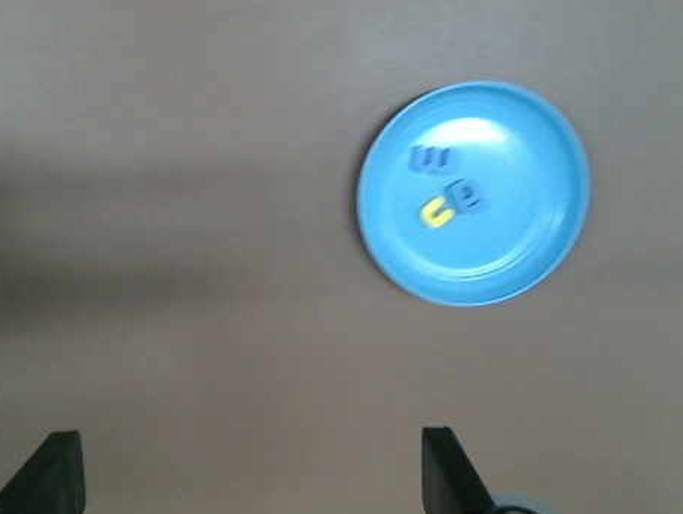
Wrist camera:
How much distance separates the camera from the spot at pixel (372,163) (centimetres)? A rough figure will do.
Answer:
50 centimetres.
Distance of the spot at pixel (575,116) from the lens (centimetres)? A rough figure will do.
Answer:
52 centimetres.
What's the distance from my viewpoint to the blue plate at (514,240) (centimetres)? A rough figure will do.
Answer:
54 centimetres.
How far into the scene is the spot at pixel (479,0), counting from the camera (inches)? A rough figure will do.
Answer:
19 inches.
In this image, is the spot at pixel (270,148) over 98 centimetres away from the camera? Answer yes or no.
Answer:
No.
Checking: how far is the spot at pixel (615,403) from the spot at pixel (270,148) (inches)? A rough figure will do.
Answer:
17 inches.
